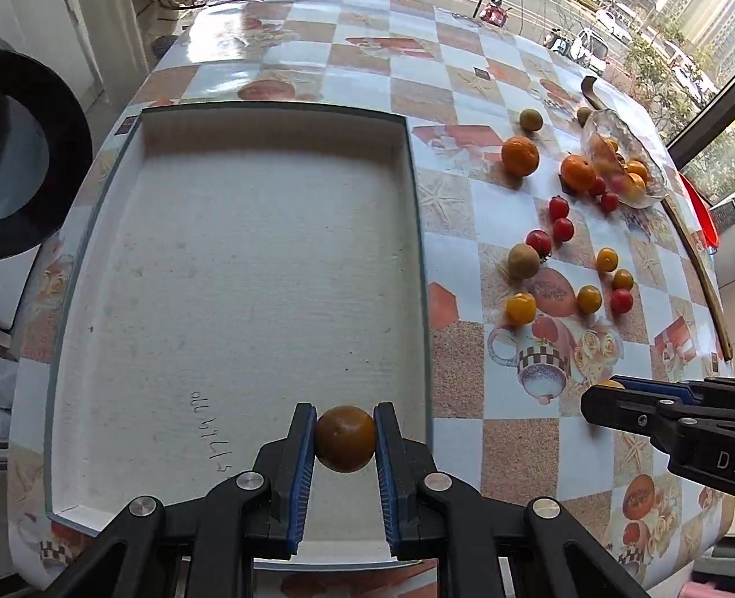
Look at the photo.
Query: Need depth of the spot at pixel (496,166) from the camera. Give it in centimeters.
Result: Around 29.7 centimeters.
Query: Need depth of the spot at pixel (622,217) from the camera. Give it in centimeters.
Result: Around 32.1 centimeters.
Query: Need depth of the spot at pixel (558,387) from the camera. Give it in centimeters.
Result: Around 23.1 centimeters.
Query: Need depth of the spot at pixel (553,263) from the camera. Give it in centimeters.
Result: Around 27.0 centimeters.
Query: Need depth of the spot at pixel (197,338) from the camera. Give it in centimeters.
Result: Around 19.2 centimeters.
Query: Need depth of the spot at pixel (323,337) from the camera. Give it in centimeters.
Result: Around 20.8 centimeters.
